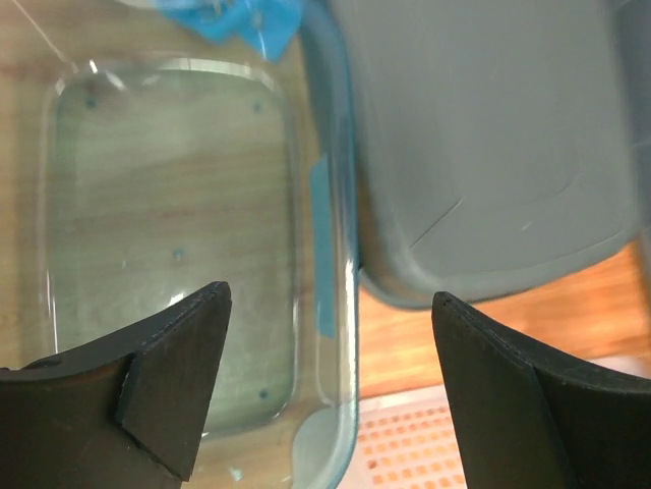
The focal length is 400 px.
Forward distance along the gripper's pointing direction, fingertips to the container at <175, 162>?
approx. 17.1cm
gripper to the container at <175, 162>: go left or go right?
left
